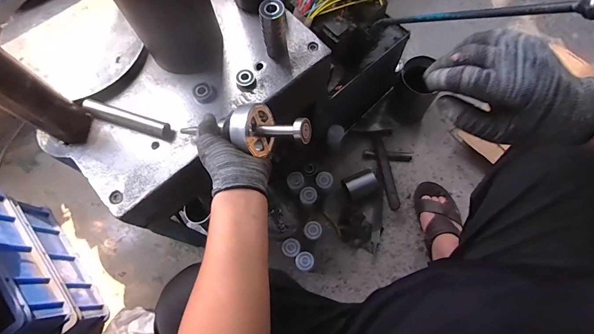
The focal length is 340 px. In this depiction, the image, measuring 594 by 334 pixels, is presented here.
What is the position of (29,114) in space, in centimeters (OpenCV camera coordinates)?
(-37.9, -7.4, 47.7)

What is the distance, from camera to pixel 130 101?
58.4 centimetres

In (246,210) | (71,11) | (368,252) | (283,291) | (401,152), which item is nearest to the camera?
(246,210)

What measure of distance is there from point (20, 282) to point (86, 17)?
0.545 metres

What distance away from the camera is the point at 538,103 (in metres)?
0.297

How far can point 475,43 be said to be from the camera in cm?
32.7

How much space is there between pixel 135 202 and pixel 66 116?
0.171 metres

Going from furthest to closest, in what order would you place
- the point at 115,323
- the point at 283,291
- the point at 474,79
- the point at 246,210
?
1. the point at 115,323
2. the point at 283,291
3. the point at 246,210
4. the point at 474,79

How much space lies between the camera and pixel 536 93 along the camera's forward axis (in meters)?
0.291

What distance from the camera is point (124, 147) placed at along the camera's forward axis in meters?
0.558

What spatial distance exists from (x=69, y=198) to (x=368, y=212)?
0.875m

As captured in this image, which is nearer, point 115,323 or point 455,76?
point 455,76

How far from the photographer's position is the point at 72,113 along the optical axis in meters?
0.533

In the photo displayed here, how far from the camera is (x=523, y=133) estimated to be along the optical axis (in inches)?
12.57

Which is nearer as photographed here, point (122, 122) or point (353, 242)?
point (122, 122)

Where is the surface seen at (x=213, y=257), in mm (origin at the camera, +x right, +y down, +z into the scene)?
(-99, 107, 397)

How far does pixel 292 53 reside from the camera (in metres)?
0.609

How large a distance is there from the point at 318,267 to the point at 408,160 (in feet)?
1.341

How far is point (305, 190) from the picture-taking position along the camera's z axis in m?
0.850

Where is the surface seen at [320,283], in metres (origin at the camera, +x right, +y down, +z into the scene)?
(0.062, 0.312, 0.892)

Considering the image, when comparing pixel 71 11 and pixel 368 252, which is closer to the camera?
pixel 71 11

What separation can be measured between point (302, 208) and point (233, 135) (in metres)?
0.523

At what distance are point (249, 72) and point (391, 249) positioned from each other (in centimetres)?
61.7
